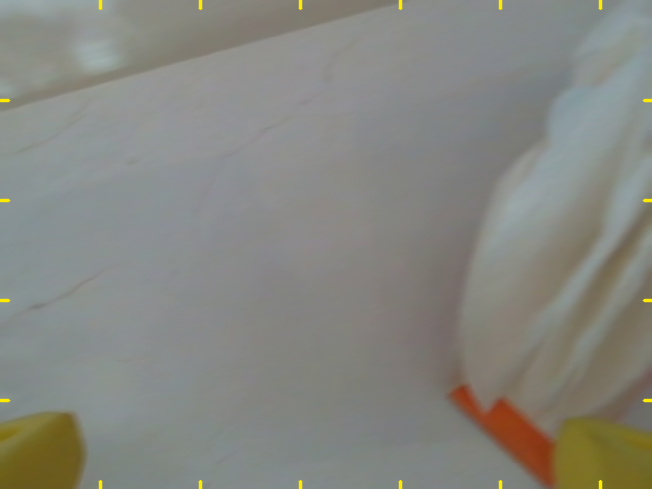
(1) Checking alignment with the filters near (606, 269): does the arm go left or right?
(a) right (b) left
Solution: (a) right
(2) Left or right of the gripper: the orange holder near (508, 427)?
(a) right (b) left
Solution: (a) right
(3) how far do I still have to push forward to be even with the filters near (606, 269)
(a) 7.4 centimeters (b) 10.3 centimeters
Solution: (a) 7.4 centimeters
